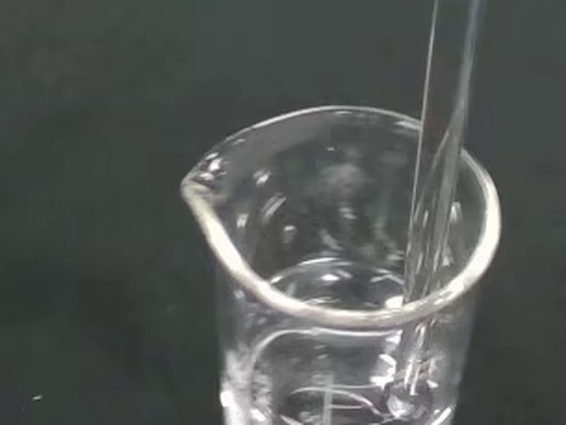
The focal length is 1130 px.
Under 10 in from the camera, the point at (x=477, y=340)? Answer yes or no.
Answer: no
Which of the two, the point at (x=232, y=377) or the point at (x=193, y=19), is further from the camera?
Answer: point at (x=193, y=19)
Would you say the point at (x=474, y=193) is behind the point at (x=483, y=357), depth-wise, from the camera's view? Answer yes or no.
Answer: no
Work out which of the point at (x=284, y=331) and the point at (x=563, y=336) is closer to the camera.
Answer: point at (x=284, y=331)
